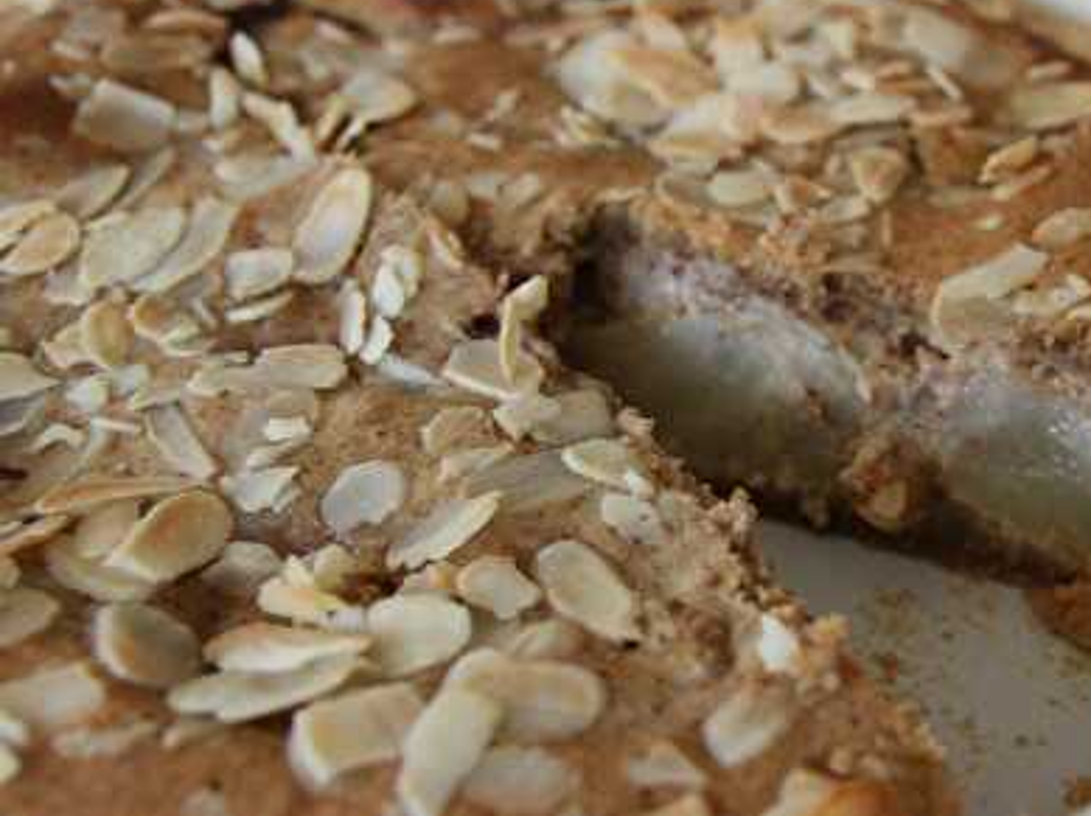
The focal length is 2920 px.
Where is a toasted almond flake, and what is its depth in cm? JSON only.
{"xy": [259, 691], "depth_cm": 29.8}
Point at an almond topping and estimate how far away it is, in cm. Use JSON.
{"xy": [279, 649], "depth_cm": 30.0}
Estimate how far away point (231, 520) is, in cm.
32.2
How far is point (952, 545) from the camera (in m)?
0.388
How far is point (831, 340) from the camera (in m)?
0.377
